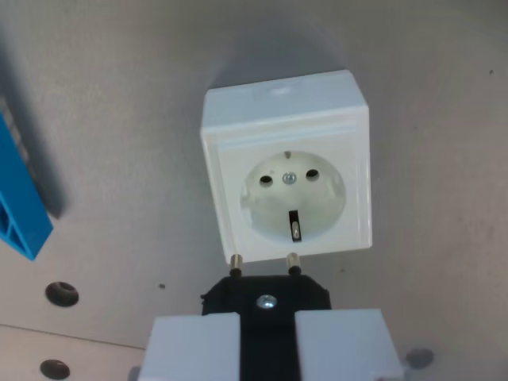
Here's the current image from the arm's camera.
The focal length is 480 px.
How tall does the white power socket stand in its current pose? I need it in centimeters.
5 cm

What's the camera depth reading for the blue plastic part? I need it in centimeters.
21 cm

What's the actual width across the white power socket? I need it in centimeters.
6 cm

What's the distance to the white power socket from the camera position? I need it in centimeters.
19 cm

